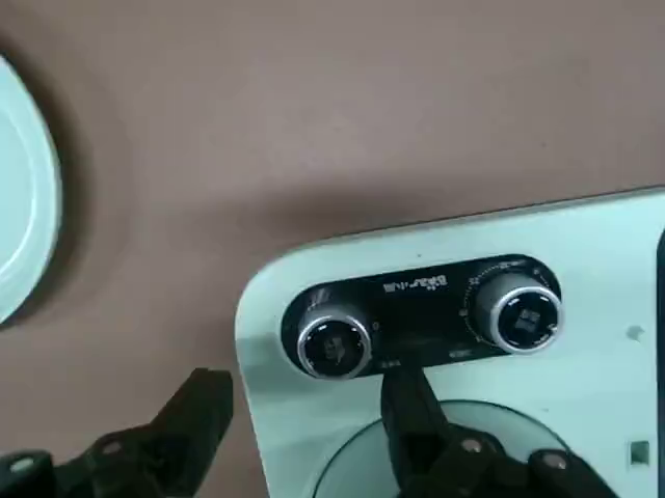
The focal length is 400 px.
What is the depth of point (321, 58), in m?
0.22
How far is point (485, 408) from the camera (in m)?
0.20
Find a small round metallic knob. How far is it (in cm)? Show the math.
Location: (517, 311)
Edge pixels: (496, 345), (539, 282)
Size in the image = sqrt((539 - 496)^2 + (345 - 282)^2) = 76 px
True size: about 3.3 cm
Depth = focal length * true size / size in the image = 400 * 3.3 / 76 = 17.4 cm
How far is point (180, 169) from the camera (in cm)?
23.4
